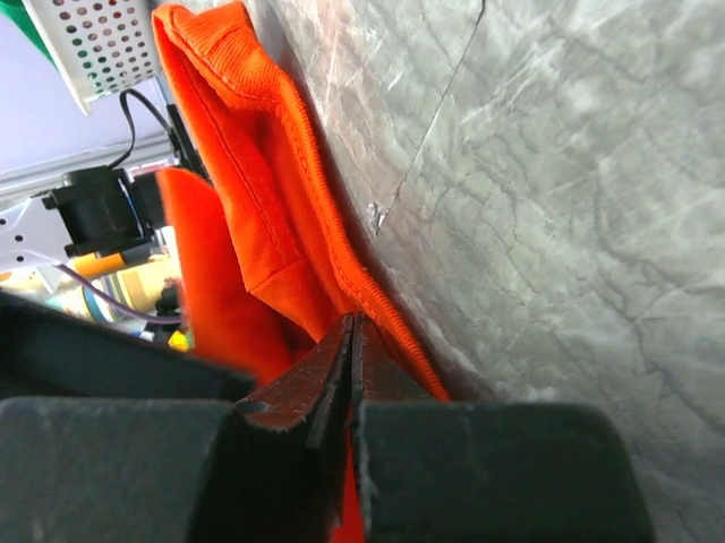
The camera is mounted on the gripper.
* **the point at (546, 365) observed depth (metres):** 0.08
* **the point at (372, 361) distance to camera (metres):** 0.10
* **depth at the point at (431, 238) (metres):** 0.10
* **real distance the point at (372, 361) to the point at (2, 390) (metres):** 0.10
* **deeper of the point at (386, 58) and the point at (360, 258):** point at (360, 258)
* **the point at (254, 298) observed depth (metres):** 0.17
